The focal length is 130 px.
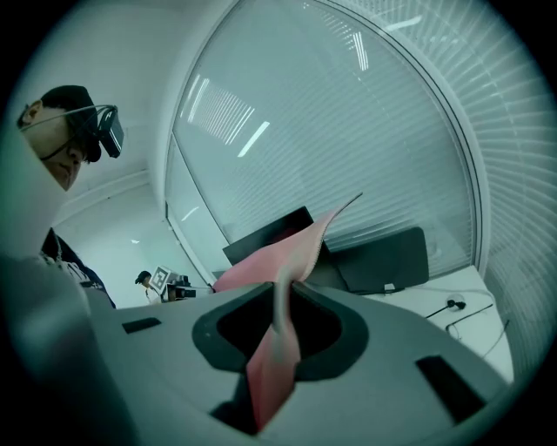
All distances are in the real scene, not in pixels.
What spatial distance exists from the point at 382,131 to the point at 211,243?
1372 mm

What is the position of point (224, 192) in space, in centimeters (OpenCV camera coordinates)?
(-33.7, -16.3, 74.0)

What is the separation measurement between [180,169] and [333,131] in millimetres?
1286

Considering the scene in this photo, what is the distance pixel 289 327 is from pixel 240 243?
49.2cm

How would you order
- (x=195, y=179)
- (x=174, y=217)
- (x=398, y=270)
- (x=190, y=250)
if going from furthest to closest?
1. (x=190, y=250)
2. (x=174, y=217)
3. (x=195, y=179)
4. (x=398, y=270)

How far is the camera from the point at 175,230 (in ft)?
7.320

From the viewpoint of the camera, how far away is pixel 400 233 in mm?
309

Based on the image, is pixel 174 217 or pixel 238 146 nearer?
pixel 238 146

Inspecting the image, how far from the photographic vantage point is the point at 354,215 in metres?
0.410

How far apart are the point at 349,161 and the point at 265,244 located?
1.225 ft

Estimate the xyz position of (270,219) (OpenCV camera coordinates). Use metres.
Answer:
(-0.054, -0.002, 0.627)

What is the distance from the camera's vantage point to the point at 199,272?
2.271 meters

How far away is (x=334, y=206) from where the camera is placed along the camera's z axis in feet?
1.433

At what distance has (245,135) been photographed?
0.506m

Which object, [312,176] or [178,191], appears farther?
[178,191]

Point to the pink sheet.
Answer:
(277, 344)

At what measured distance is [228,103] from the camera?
1.566 feet

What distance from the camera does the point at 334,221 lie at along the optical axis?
462 millimetres
